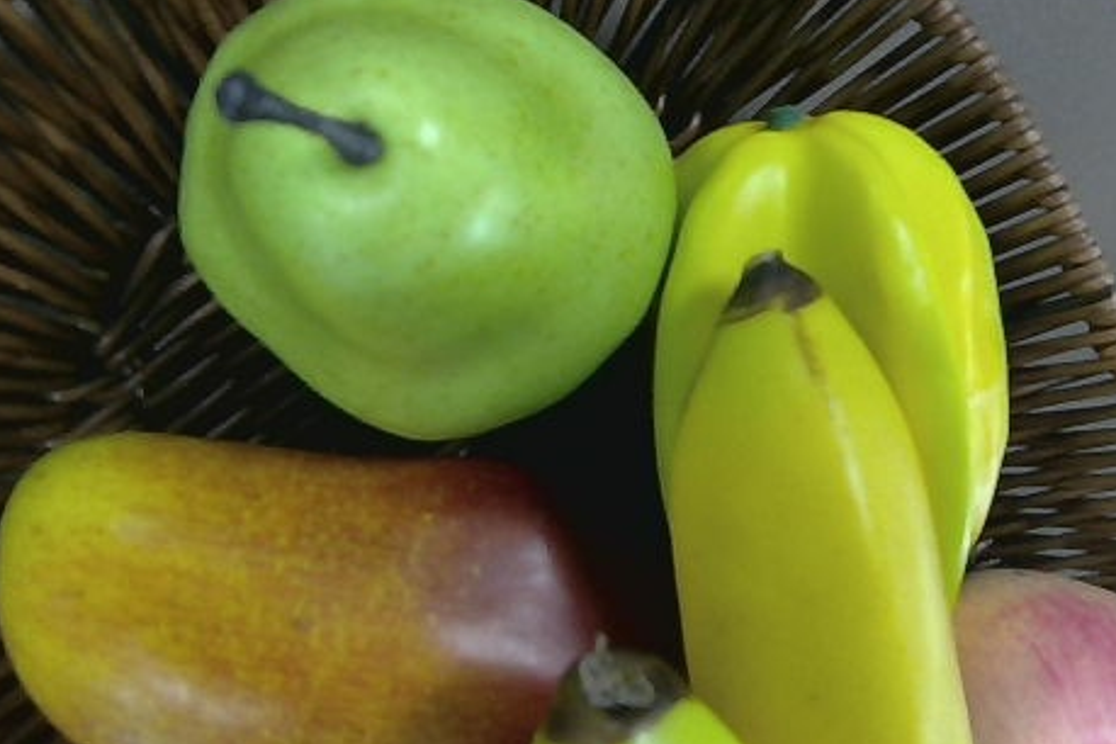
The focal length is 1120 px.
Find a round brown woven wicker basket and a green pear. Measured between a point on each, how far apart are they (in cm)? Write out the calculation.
Round brown woven wicker basket: pixel (32, 307), depth ≈ 19.0 cm
Green pear: pixel (431, 190), depth ≈ 13.1 cm
Gap in the image plane ≈ 8.0 cm
Depth gap = 19.0 - 13.1 = 5.9 cm
Distance = √(gap in the image plane² + depth gap²) = √(8.0² + 5.9²) = 9.9 cm
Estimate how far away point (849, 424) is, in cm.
15.1
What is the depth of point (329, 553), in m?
0.167
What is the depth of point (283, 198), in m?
0.127
